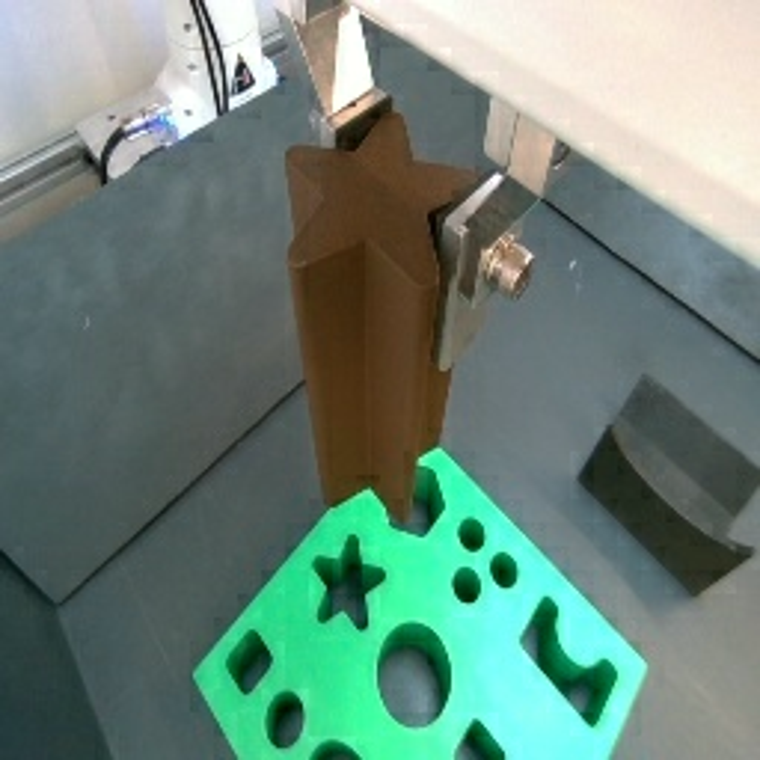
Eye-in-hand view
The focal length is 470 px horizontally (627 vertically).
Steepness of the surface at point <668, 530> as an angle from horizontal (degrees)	90
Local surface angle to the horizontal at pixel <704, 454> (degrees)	21
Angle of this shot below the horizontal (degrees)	53
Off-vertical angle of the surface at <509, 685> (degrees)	89
